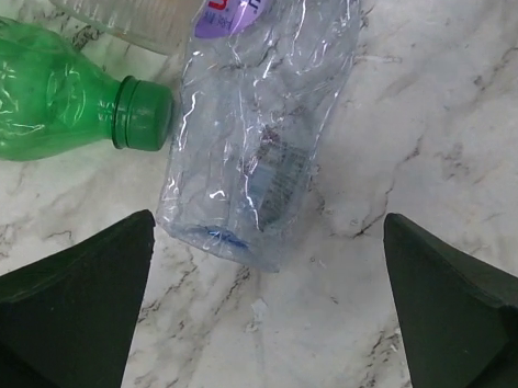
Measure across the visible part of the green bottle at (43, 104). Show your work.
Real span ≈ 5.3 cm
Opposite edges: (34, 158), (57, 34)
Span in the image = √((57 - 34)² + (158 - 34)²) = 126 px
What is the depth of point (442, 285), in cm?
9.4
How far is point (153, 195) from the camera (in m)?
0.212
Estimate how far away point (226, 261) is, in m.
0.211
